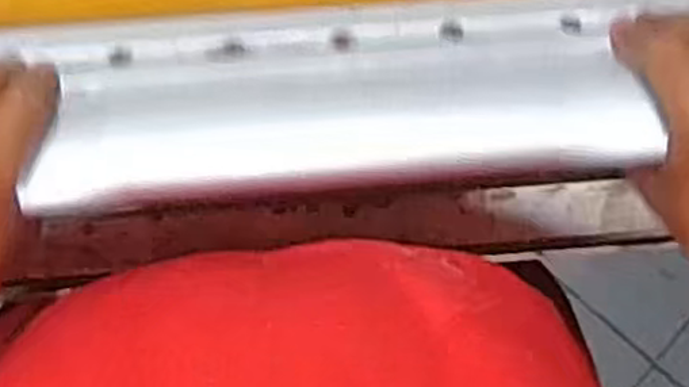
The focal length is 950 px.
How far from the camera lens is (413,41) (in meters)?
0.42

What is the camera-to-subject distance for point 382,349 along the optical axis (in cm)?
32.9

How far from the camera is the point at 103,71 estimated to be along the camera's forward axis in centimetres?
39.8

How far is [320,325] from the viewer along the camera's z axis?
13.40 inches

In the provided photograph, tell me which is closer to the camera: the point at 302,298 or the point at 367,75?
the point at 302,298

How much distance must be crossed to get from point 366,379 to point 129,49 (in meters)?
0.18

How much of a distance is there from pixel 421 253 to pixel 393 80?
7.5 centimetres

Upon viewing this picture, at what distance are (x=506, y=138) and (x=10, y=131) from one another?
0.642 feet

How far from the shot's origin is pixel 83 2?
17.37 inches

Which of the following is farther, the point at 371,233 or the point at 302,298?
the point at 371,233

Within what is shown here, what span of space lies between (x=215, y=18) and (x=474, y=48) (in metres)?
0.12

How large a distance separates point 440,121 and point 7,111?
17.3 cm

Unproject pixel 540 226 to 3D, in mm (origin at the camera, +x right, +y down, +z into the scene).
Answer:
(91, 15, 448)

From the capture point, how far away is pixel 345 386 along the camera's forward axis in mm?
314

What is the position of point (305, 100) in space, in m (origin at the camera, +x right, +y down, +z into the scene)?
(-0.017, -0.039, 0.400)

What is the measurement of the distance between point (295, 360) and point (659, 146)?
172 millimetres

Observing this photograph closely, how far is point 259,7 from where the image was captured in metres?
0.44

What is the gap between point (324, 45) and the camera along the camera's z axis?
414 millimetres

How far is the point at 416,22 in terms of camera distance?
42.4 centimetres

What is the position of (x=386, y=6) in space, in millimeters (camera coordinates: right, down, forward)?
(19, -87, 435)
